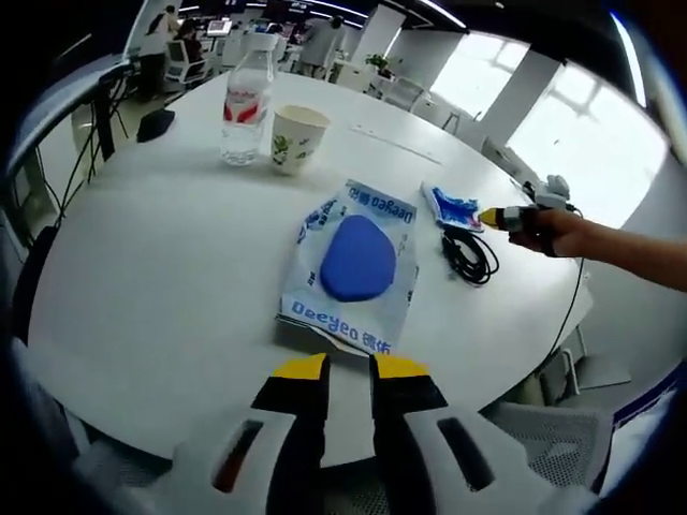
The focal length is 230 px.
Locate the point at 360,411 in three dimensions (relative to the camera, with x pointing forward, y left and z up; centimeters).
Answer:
(14.8, -0.7, -12.2)

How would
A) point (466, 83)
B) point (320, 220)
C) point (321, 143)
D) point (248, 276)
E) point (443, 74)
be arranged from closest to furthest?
point (248, 276) < point (320, 220) < point (321, 143) < point (466, 83) < point (443, 74)

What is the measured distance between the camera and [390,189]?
1.179ft

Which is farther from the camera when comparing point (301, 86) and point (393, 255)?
point (301, 86)

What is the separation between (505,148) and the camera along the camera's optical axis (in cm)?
217.7

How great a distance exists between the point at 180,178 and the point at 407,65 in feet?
19.69

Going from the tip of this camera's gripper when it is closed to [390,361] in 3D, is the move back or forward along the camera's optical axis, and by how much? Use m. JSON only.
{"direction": "back", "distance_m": 0.038}

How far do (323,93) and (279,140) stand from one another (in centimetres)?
56.6

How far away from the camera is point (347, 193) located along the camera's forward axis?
283 millimetres

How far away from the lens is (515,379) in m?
0.22

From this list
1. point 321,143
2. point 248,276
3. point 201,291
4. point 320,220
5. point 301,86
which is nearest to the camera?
point 201,291

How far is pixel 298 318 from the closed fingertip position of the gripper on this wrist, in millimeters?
46

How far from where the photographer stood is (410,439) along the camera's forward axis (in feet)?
0.13

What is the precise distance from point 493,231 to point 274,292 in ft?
1.62

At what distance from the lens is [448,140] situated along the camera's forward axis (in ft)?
3.00

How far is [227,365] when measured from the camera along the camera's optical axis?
0.13 m

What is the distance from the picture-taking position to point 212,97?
37.0cm

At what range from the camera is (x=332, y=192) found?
29.3cm

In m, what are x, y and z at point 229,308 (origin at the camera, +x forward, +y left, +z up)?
(0.158, 0.096, -0.041)

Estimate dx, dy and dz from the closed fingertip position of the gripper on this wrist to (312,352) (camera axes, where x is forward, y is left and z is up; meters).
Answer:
(0.041, 0.027, -0.025)

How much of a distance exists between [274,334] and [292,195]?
0.17 m

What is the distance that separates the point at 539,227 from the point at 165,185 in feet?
1.76

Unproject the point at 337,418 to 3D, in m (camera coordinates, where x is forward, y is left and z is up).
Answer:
(0.139, 0.010, -0.123)

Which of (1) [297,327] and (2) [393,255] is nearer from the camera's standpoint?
(1) [297,327]

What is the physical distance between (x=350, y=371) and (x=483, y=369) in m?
0.17

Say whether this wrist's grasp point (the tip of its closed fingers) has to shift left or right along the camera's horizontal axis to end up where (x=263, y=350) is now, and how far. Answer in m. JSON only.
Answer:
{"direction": "left", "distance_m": 0.063}
